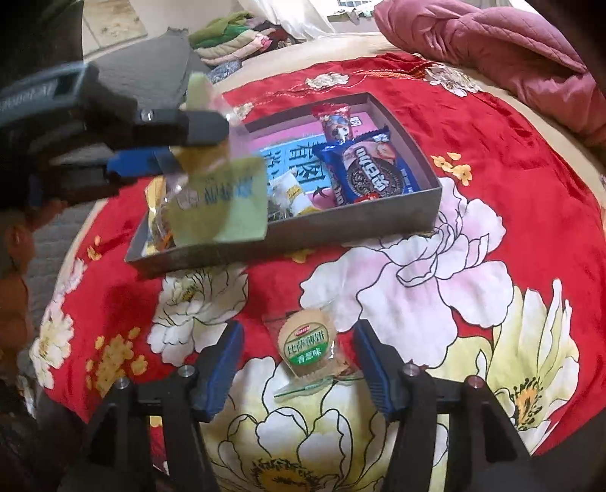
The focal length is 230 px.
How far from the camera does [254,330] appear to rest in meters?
0.153

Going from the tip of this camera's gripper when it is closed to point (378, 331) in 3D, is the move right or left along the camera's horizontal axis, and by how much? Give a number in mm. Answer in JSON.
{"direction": "right", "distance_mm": 45}

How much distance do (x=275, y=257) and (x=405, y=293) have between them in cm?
10.1

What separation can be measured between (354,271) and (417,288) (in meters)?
0.044

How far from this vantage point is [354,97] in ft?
0.840

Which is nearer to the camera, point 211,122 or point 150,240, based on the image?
point 211,122

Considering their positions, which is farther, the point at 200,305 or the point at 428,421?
the point at 200,305

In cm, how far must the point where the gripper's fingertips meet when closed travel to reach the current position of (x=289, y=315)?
2.5

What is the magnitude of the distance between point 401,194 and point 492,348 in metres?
0.118

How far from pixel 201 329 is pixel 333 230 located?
12.5 centimetres

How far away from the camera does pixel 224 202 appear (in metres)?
0.112

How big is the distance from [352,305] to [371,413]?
0.068 m

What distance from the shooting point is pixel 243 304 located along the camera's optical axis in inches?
6.57

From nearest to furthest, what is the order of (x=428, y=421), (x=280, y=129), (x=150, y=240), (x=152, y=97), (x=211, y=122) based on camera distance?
(x=428, y=421) < (x=211, y=122) < (x=150, y=240) < (x=280, y=129) < (x=152, y=97)

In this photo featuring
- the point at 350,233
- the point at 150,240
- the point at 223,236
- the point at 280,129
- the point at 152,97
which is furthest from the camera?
the point at 152,97

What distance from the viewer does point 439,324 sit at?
0.114 metres

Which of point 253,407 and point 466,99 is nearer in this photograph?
point 253,407

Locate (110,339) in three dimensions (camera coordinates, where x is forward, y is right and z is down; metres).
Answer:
(0.183, -0.209, 0.082)

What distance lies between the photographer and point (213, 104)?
8.8cm

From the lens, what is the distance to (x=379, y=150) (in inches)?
5.68

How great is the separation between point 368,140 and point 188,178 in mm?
124

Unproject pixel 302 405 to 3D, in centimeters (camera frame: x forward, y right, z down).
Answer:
(11.4, 0.1, 7.9)

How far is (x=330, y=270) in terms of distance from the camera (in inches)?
6.41

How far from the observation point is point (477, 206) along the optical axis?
14.4 centimetres

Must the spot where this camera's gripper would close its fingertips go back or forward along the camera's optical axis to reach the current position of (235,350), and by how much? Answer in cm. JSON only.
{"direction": "back", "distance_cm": 2.7}

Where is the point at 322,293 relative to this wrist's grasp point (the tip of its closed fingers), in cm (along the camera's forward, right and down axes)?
(2.5, 1.4, -1.7)

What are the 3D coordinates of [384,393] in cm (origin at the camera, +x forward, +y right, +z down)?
(6.9, 3.0, 4.5)
